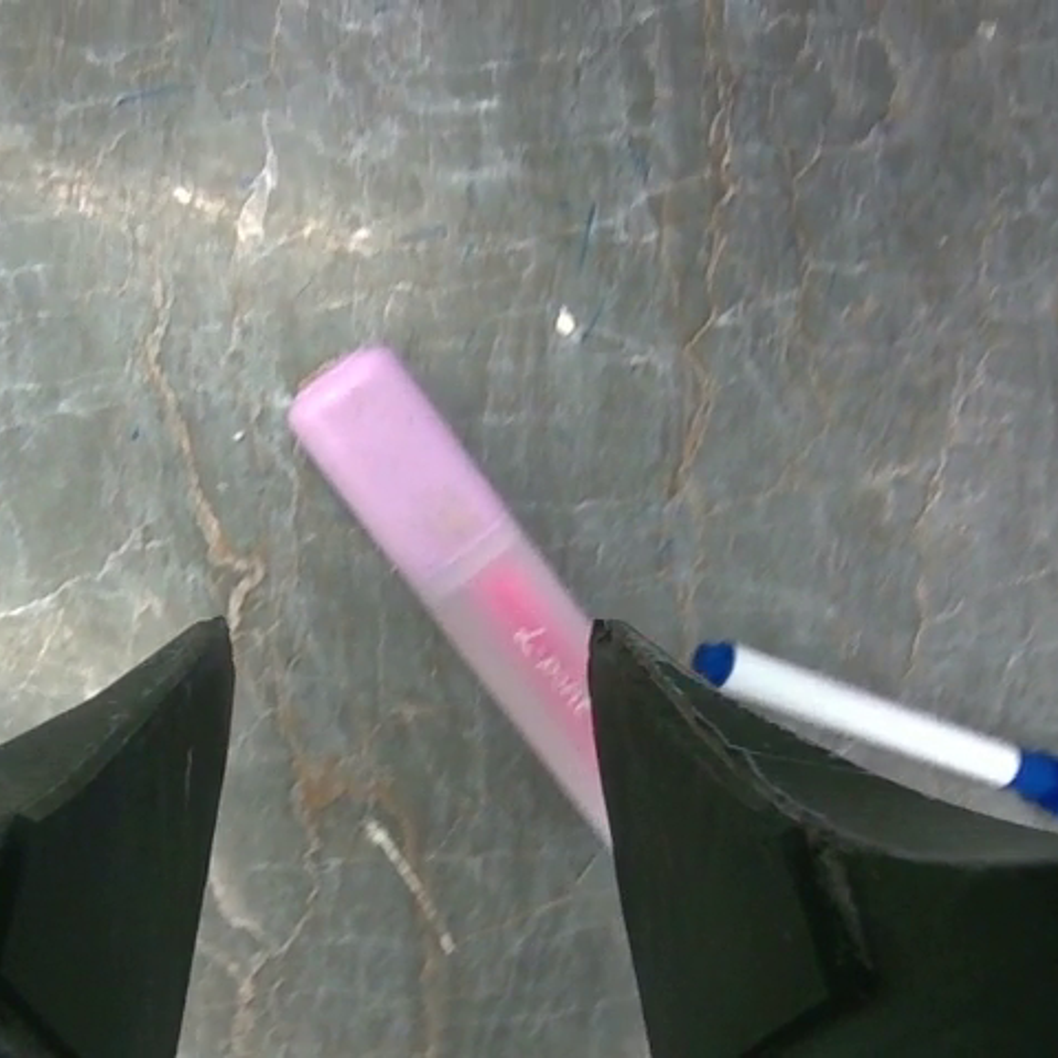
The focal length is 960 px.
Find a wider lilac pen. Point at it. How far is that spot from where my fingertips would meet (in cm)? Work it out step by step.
Where the fingertips would meet: at (410, 639), depth ≈ 15.0 cm
Wider lilac pen: at (375, 439), depth ≈ 17.4 cm
Forward = object depth − fingertip depth = 17.4 − 15.0 = 2.4 cm
Right of the fingertips ≈ -0.7 cm
Down from the fingertips ≈ -3.4 cm
Distance = √(forward² + right² + down²) = √(2.4² + (-0.7)² + (-3.4)²) = 4.2 cm
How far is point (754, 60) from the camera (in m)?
0.190
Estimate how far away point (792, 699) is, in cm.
19.3
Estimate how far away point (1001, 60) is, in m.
0.195
